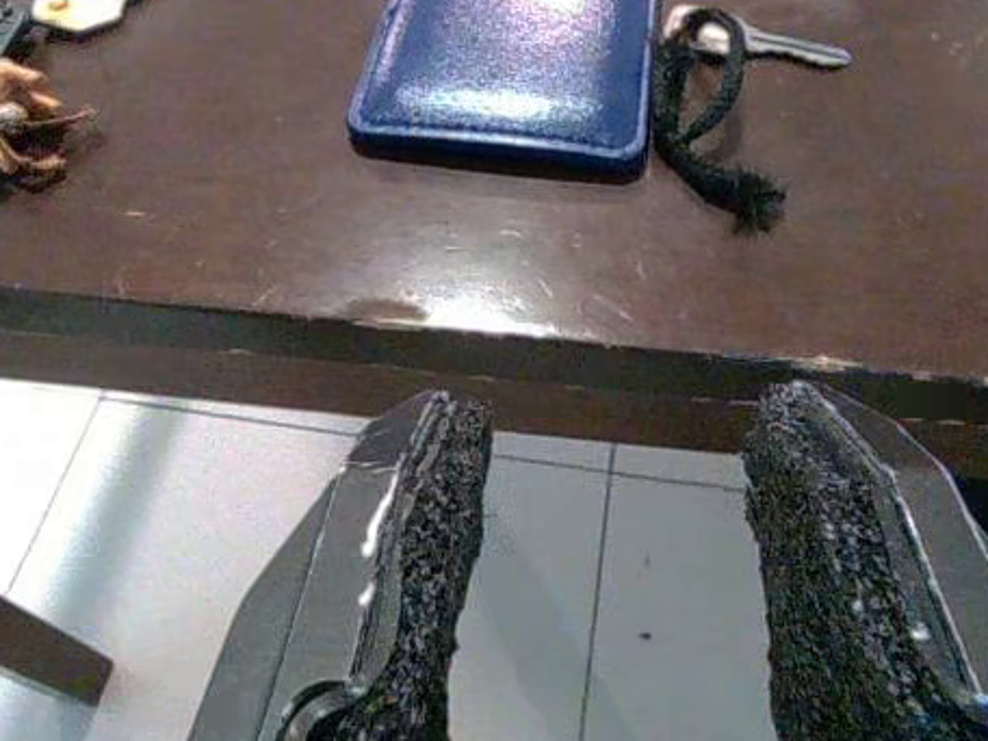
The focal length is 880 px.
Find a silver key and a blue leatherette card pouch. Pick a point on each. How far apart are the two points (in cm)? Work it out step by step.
Silver key: pixel (94, 1), depth ≈ 23.3 cm
Blue leatherette card pouch: pixel (512, 48), depth ≈ 21.6 cm
Difference in the image plane ≈ 11.4 cm
Depth difference = 23.3 - 21.6 = 1.7 cm
Total distance = √(difference in the image plane² + depth difference²) = √(11.4² + 1.7²) = 11.5 cm
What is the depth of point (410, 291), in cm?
18.5
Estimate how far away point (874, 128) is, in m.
0.215
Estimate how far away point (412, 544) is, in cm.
7.9
